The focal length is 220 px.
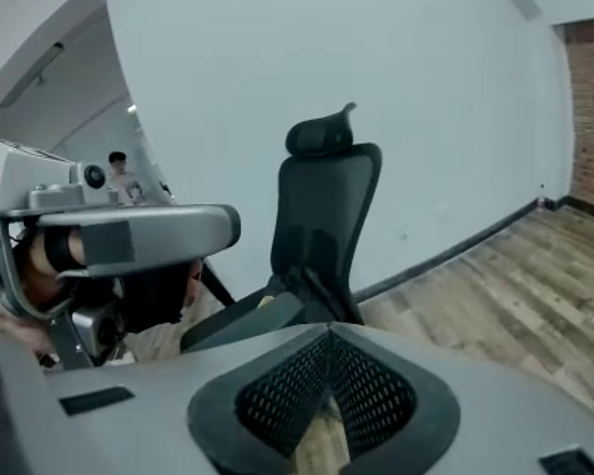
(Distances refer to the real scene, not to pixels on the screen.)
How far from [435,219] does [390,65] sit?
2.864 feet

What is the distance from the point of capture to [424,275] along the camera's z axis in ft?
4.286

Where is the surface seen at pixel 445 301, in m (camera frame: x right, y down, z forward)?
(0.832, 0.383, 1.093)

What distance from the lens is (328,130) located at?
2.494 feet

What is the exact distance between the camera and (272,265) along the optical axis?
967 millimetres

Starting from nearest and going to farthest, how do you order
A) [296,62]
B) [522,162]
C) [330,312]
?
[330,312]
[296,62]
[522,162]

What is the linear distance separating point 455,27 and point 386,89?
58.6 cm

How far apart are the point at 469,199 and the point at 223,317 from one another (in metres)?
1.468

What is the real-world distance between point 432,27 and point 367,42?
388mm

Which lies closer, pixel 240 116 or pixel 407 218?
pixel 240 116

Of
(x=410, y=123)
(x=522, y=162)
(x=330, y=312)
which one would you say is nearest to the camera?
(x=330, y=312)

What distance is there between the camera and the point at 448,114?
88.9 cm

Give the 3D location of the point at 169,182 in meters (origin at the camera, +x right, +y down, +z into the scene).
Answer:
(-0.581, -0.234, 0.936)

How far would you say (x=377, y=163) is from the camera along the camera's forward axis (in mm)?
575

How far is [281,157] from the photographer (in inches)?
36.89

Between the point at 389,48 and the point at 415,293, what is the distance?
4.390 ft

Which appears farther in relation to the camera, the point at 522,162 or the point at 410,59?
the point at 522,162

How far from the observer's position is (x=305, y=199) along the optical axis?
0.834 m

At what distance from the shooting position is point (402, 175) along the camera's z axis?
40.06 inches

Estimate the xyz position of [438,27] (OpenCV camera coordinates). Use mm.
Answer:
(669, -1033, 684)

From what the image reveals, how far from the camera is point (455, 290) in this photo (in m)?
1.111

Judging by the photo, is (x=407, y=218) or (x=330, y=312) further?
(x=407, y=218)

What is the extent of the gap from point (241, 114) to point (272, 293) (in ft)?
2.408
